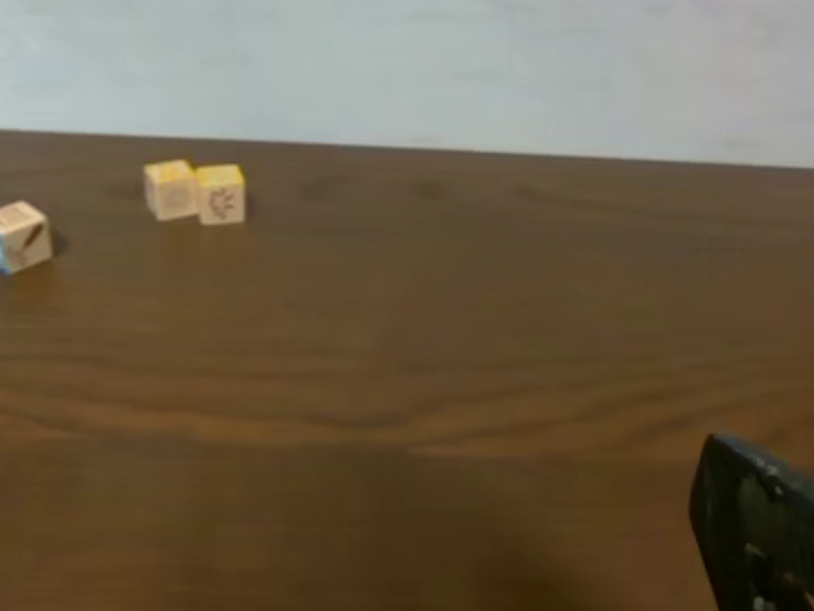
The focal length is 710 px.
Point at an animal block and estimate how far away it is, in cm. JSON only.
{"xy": [16, 234], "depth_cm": 41.1}
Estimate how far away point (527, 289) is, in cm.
43.0
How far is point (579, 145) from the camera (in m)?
0.60
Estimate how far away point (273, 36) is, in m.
0.56
